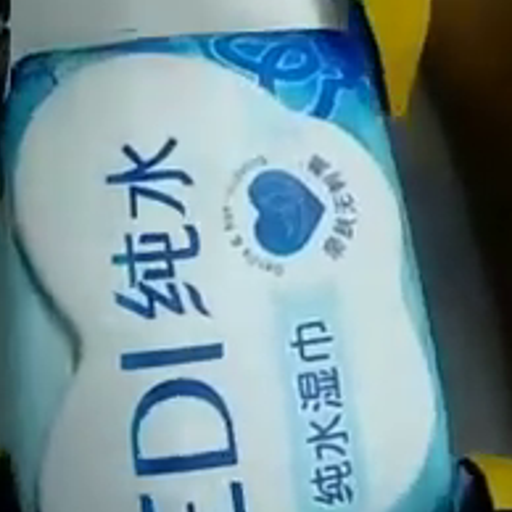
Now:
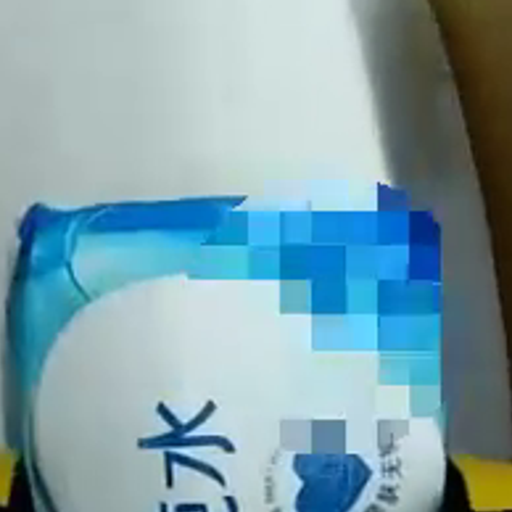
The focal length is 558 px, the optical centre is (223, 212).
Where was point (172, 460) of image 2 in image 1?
[136, 193]
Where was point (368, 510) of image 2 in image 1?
[327, 243]
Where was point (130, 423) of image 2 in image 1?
[97, 166]
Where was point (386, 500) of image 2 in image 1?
[344, 234]
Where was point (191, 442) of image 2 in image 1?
[153, 176]
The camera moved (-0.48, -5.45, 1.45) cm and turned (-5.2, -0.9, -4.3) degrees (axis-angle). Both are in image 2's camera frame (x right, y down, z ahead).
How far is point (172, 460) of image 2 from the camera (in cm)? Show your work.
Same point in image 1: (136, 193)
Lens distortion: too large to triangulate
Depth ≈ 8.4 cm
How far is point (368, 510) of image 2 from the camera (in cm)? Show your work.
Same point in image 1: (327, 243)
Lens distortion: too large to triangulate
Depth ≈ 8.4 cm
